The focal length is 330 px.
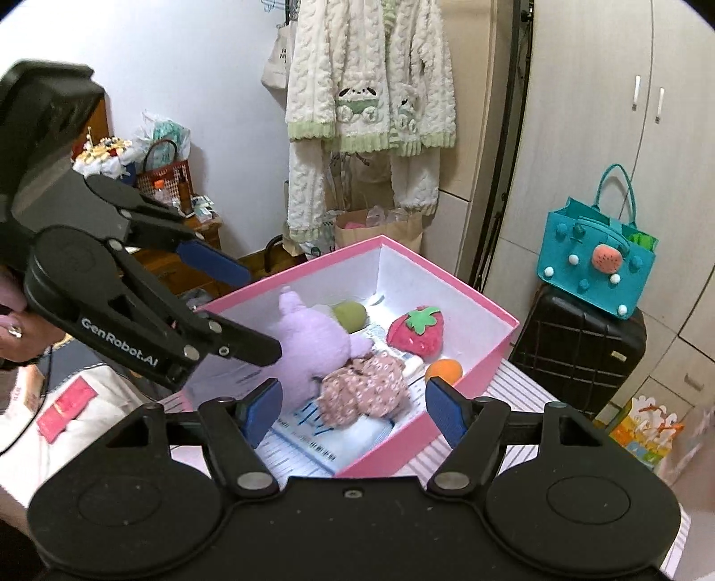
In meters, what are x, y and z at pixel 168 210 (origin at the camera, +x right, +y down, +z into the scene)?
(-0.123, -0.066, 0.191)

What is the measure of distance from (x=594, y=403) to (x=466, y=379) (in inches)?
31.06

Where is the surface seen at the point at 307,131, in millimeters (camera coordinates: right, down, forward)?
(-113, -441, 739)

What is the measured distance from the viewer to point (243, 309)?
1.048 feet

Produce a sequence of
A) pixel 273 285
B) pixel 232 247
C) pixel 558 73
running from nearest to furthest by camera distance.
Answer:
pixel 273 285 < pixel 558 73 < pixel 232 247

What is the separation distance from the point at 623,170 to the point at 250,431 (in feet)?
3.080

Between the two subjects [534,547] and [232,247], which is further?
[232,247]

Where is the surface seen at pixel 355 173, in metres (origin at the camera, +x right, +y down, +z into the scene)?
(0.009, -0.587, 1.358)

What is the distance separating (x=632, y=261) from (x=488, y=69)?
725mm

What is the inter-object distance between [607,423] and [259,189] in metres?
1.760

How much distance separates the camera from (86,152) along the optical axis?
71.5 cm

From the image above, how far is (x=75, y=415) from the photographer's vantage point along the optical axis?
19.49 inches

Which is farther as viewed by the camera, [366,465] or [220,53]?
[220,53]

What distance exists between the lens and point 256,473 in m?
0.063

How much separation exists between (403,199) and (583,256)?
68.7 centimetres

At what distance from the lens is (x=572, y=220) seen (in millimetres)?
621

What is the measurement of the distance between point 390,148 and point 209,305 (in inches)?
31.71

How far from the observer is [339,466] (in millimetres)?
272

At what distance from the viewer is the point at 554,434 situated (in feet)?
0.237

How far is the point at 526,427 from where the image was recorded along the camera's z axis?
0.086m

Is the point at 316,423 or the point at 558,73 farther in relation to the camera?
the point at 558,73

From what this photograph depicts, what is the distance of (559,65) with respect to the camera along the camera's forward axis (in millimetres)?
566

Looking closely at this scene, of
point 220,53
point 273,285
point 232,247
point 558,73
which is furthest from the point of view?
point 232,247
